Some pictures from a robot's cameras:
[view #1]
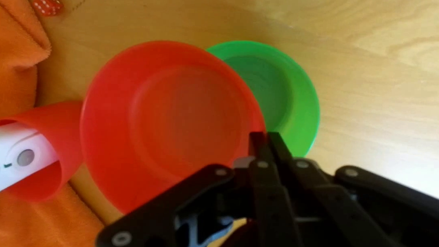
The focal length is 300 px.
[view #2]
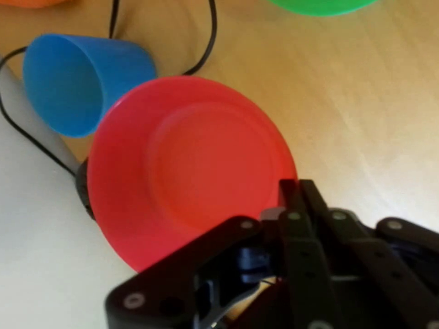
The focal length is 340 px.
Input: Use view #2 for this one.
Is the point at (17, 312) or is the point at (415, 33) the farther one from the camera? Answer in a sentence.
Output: The point at (17, 312) is further away.
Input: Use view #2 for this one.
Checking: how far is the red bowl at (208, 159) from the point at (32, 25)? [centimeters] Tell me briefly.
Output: About 27.2 cm, straight-line.
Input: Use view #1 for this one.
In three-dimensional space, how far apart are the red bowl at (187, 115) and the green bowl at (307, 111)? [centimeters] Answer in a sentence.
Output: It's about 10.2 cm.
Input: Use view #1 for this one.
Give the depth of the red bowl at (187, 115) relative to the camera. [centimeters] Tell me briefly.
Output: Around 21.2 cm.
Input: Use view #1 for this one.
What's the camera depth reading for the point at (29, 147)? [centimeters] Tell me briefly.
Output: 23.9 cm, roughly.
